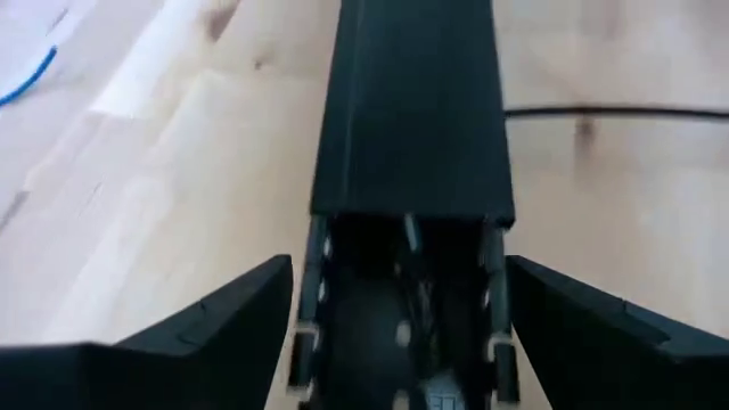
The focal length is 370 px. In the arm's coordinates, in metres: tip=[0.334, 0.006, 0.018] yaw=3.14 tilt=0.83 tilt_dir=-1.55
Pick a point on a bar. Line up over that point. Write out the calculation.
Bar: pixel (410, 171)
Going straight down, the gripper lands at: (401, 273)
Offset right in the picture ≈ 0.002 m
Offset up in the picture ≈ 0.019 m
Picture right, in the arm's axes = (cos(yaw), sin(yaw)) = (cos(3.14), sin(3.14)) = (-1.000, 0.002)
Picture up, in the arm's axes = (-sin(yaw), cos(yaw)) = (-0.002, -1.000)
Move = offset right * picture right + offset up * picture up = 0.002 * (-1.000, 0.002) + 0.019 * (-0.002, -1.000) = (-0.002, -0.019) m
Goal = tip + move = (0.334, 0.006) + (-0.002, -0.019) = (0.332, -0.013) m
Distance to move = sqrt((-0.002)^2 + (-0.019)^2) = 0.019 m
Lined up to begin with (within 0.02 m)? 0.019 < 0.02, so yes
